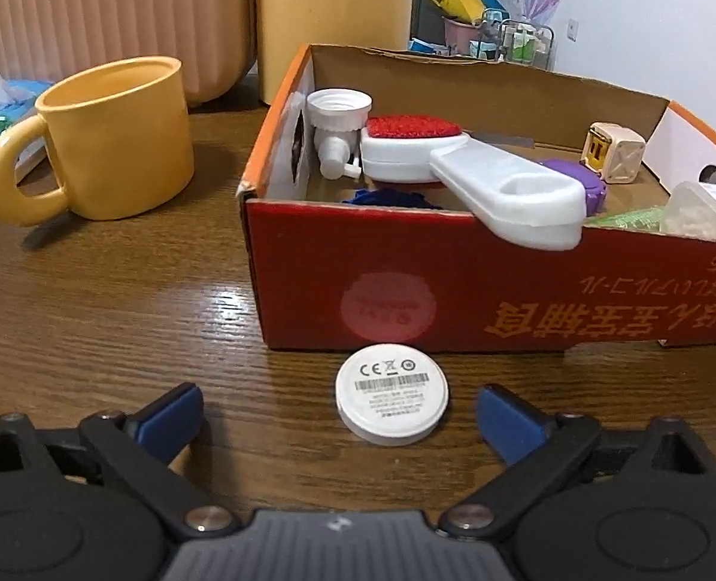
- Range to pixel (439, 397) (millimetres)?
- 157mm
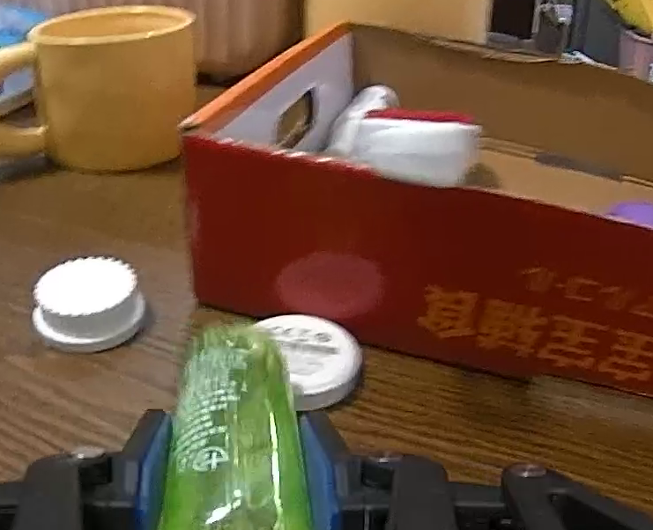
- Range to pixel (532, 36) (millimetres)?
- 4236mm
